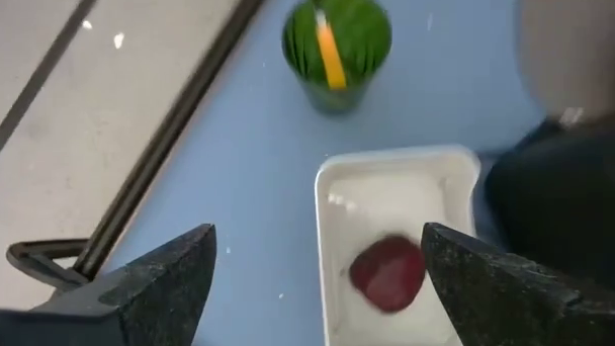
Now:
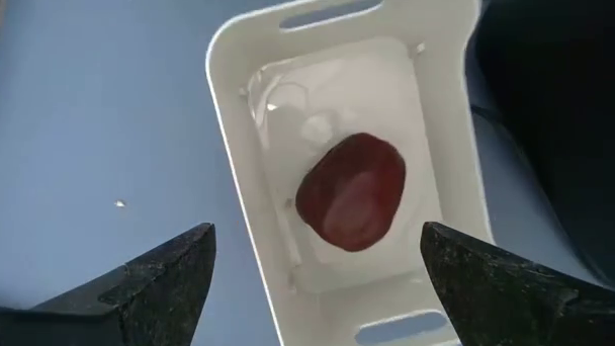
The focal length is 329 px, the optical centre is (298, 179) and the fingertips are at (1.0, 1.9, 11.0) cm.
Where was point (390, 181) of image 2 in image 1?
[415, 270]
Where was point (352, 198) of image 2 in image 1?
[388, 275]
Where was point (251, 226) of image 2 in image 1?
[323, 278]
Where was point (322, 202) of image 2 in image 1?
[368, 274]
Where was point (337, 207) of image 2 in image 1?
[377, 279]
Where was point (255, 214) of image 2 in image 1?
[325, 272]
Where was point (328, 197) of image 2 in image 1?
[372, 271]
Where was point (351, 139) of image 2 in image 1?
[392, 236]
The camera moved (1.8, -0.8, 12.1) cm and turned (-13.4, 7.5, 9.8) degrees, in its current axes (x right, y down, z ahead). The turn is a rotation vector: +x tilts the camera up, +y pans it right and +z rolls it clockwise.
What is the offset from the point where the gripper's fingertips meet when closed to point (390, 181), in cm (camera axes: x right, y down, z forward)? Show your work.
Same point in image 1: (415, 270)
Lens distortion: small, but the point shifts too little to triangulate reliably
Depth by eye: about 19.5 cm
Right of the camera = (x - centre x) * depth / focal length = (390 - 298) * 19.5 / 329 = 5.5 cm
Down from the camera = (y - centre y) * depth / focal length = (181 - 179) * 19.5 / 329 = 0.1 cm
From the fingertips = (right, down, depth) - fingertips = (5.5, 0.1, 19.5) - (1.0, 1.9, 11.0) = (4.5, -1.8, 8.5) cm
Between the fingers? no
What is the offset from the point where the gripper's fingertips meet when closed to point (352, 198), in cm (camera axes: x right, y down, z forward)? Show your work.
Same point in image 1: (388, 275)
Lens distortion: small
With the camera's turn undone = (388, 275) rotated by (13.4, -7.5, -9.8) degrees = (348, 182)
Parallax in y = 182 - 198 = -16 px
Pixels from centre = 182 - 179 = 3 px
Depth = (focal length * move down - pixels from centre * move ahead) / parallax = (329 * (-0.8) - 3 * 12.1) / (-16) = (-263.2 - 36.3) / (-16) = -299.5 / (-16) = 18.7 cm
Right of the camera = (x - centre x) * depth / focal length = (352 - 298) * 18.7 / 329 = 3.1 cm
Down from the camera = (y - centre y) * depth / focal length = (198 - 179) * 18.7 / 329 = 1.1 cm
From the fingertips = (right, down, depth) - fingertips = (3.1, 1.1, 18.7) - (1.0, 1.9, 11.0) = (2.1, -0.8, 7.7) cm
Between the fingers? no
